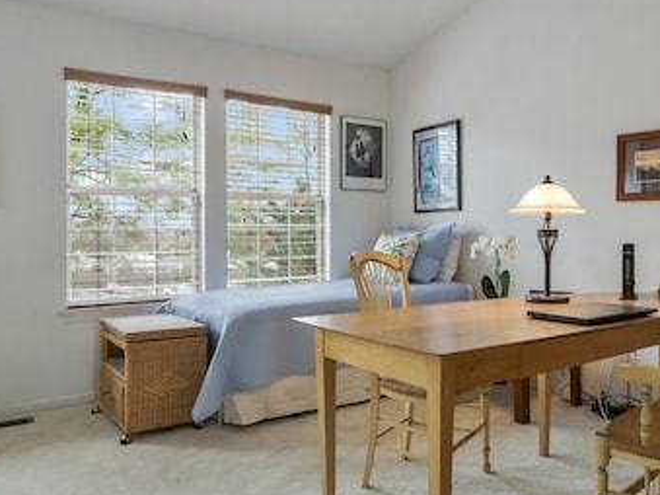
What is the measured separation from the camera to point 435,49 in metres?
4.60

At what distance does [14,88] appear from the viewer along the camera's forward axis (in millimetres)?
3620

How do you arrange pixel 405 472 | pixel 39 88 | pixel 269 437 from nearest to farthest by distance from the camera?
pixel 405 472, pixel 269 437, pixel 39 88

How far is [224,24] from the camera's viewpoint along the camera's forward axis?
4.10 m

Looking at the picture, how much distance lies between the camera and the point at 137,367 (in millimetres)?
3146

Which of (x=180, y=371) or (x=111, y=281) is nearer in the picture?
(x=180, y=371)

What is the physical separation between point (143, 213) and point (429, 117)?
221 centimetres

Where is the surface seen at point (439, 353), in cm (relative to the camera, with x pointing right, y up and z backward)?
(29, -28, -159)

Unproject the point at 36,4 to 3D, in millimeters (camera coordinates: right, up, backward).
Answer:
(-1692, 1408, -3667)

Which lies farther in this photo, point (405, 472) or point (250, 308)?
point (250, 308)

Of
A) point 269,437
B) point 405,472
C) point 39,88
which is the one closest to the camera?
point 405,472

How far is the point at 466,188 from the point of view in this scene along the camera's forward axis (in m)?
4.35

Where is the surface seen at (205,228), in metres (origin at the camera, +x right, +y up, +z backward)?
(-0.83, 0.13, -4.22)

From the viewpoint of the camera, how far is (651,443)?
5.52ft

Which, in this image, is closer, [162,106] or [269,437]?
[269,437]

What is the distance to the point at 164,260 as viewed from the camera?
13.5 feet

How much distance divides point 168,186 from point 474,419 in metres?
2.42

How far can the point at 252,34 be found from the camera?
4255 mm

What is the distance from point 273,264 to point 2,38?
7.10 ft

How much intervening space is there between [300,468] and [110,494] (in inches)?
30.2

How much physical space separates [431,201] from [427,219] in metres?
0.15

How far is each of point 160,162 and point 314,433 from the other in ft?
6.72

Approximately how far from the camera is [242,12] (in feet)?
13.1
